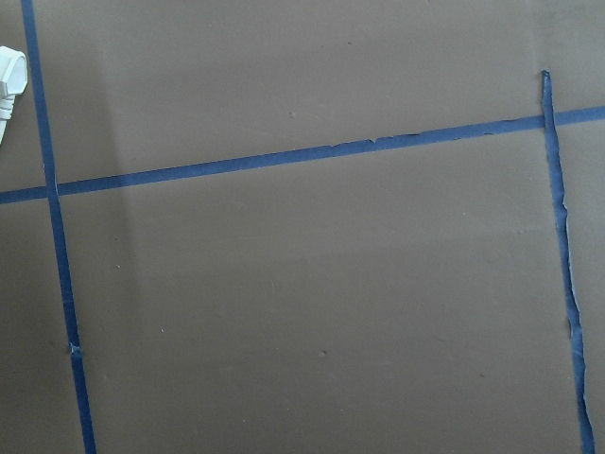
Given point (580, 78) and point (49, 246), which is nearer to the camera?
point (580, 78)

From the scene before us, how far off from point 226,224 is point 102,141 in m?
0.12

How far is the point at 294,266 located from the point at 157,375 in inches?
5.75

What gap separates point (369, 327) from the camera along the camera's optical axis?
35.1 centimetres

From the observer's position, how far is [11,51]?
34.9 cm

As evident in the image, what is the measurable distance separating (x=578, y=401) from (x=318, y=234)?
0.791 ft

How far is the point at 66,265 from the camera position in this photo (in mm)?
368

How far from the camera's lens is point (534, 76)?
0.34m

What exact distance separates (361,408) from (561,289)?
181 millimetres

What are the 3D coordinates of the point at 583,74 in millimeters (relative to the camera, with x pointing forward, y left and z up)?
(335, -215, 119)

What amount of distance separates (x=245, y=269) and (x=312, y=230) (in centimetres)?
6.3

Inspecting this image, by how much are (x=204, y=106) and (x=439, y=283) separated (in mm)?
235

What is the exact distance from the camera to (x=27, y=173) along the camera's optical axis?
36.9 centimetres

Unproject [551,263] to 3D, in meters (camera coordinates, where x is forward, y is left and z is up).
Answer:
(0.340, -0.192, -0.026)

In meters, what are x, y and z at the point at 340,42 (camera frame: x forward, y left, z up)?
(0.348, -0.030, 0.148)

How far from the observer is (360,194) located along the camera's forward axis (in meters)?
0.35

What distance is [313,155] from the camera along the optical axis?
13.84 inches

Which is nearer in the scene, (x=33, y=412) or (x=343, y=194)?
(x=343, y=194)

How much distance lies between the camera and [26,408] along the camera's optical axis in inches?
14.69

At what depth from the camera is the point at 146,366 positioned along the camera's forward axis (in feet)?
1.20
